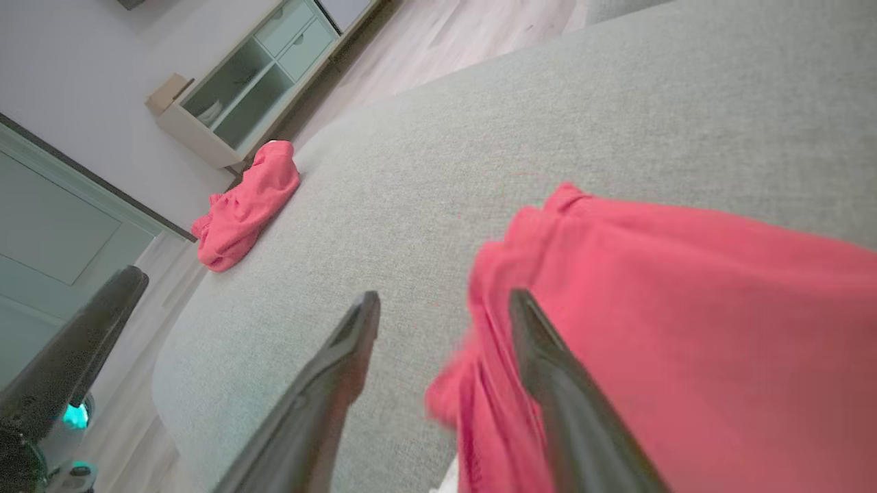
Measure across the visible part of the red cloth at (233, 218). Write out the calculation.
Actual size ≈ 17.9 cm
Edge pixels: (200, 261), (291, 144)
Size in pixels = √((291 - 200)² + (261 - 144)²) = 148 px
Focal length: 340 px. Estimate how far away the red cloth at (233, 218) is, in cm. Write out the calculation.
Depth = focal length · actual size / size in pixels = 340 · 17.9 / 148 = 41.1 cm
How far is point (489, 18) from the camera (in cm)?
139.4
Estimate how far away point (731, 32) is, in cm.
17.8
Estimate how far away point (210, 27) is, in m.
1.81
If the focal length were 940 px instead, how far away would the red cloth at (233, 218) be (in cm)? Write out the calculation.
Depth = focal length · actual size / size in pixels = 940 · 17.9 / 148 = 113.7 cm
